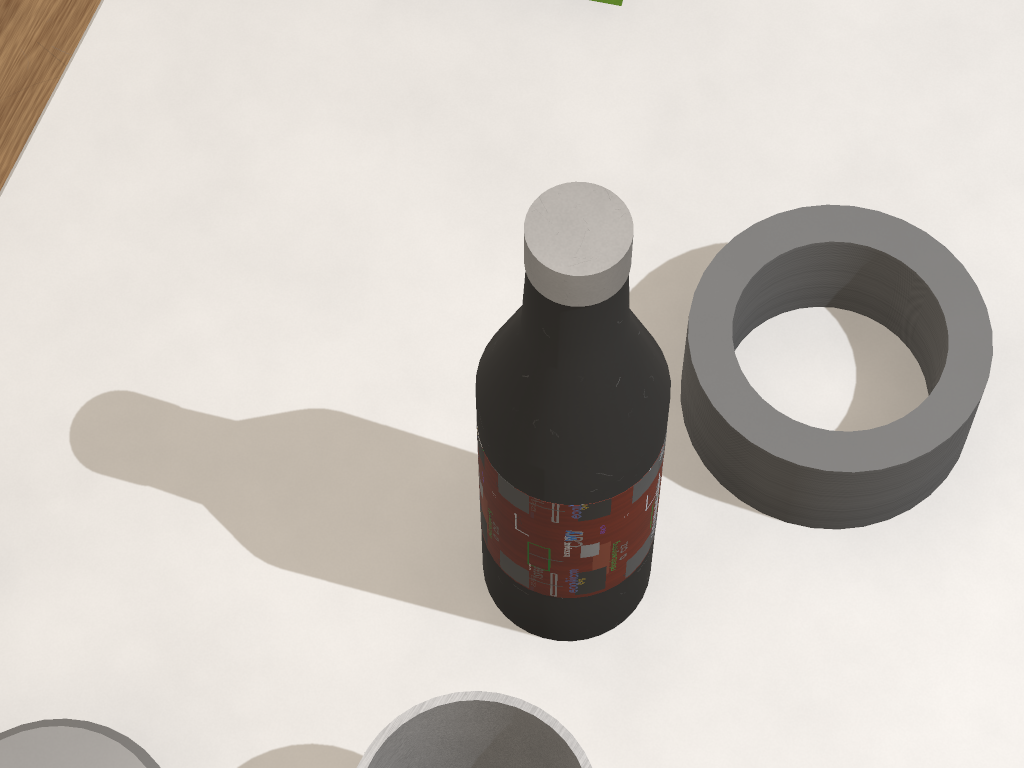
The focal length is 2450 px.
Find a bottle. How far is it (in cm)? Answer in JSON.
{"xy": [571, 426], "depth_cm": 72.3}
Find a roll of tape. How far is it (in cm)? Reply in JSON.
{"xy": [865, 283], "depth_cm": 89.8}
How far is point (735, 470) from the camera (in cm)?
86.7
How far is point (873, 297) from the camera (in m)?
0.904
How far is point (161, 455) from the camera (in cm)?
89.3
